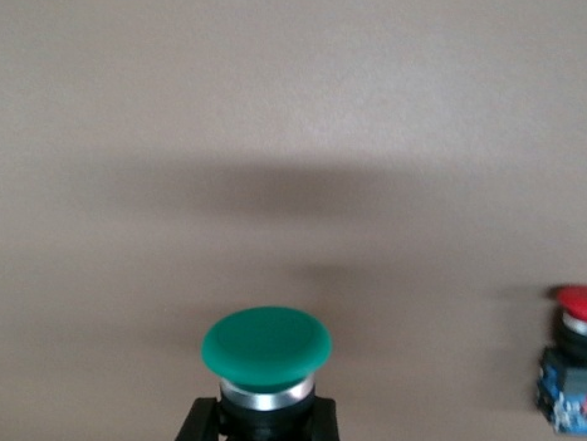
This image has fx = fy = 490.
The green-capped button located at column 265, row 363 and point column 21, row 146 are 9.2 in apart.
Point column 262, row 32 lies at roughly 10.6 in from the camera.
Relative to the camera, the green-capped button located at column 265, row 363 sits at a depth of 5.4 in.
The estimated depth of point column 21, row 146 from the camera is 11.4 in.
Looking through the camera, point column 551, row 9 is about 10.0 in away.
